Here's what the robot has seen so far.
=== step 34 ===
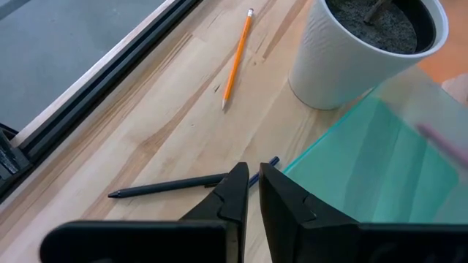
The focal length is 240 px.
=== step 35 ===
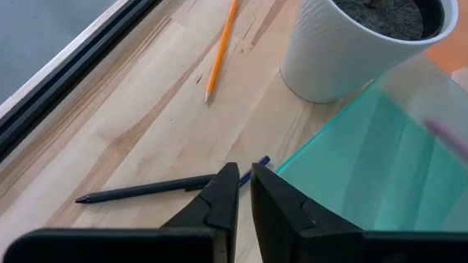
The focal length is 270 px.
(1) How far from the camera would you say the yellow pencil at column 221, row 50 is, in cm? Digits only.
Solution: 33.4
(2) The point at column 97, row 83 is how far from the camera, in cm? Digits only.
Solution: 28.8
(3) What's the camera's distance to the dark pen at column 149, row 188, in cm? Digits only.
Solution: 25.9
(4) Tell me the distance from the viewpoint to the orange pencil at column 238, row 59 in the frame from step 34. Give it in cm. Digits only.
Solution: 33.7
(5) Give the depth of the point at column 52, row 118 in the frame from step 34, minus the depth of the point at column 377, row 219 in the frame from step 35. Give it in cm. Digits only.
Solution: -4.1
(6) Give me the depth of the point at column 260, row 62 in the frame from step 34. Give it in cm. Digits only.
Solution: 34.6
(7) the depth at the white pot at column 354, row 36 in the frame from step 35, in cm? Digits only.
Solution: 21.7
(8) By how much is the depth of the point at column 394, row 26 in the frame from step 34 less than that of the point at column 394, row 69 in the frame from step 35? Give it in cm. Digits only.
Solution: 13.6
